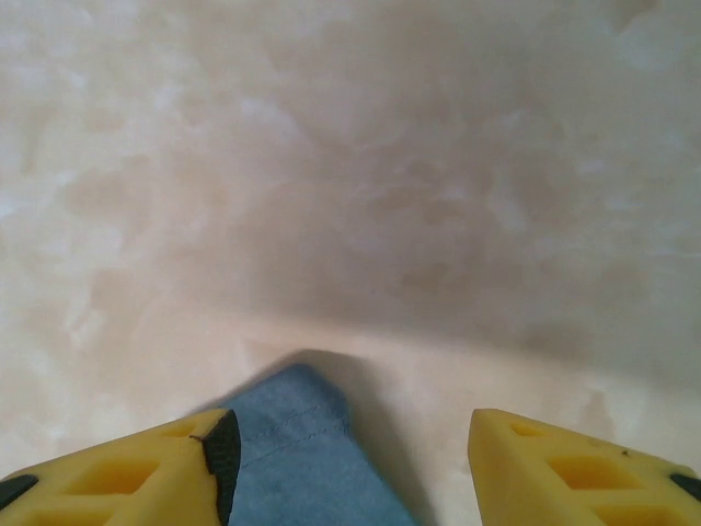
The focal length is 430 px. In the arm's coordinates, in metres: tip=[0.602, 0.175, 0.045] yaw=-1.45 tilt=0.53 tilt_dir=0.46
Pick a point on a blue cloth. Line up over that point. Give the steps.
Blue cloth: pixel (305, 476)
Going straight down, the gripper lands at: (372, 397)
Offset right in the image ≈ -0.019 m
Offset up in the image ≈ -0.022 m
Image right, in the arm's axes = (cos(yaw), sin(yaw)) = (cos(-1.45), sin(-1.45)) = (0.121, -0.993)
Image up, in the arm's axes = (-sin(yaw), cos(yaw)) = (0.993, 0.121)
Move = offset right × image right + offset up × image up = -0.019 × (0.121, -0.993) + (-0.022) × (0.993, 0.121) = (-0.024, 0.016) m
Goal = tip + move = (0.602, 0.175) + (-0.024, 0.016) = (0.578, 0.191) m
Distance to move = √((-0.024)² + 0.016²) = 0.029 m
Lined up before moving (within 0.02 m)? 0.029 ≥ 0.02, so no
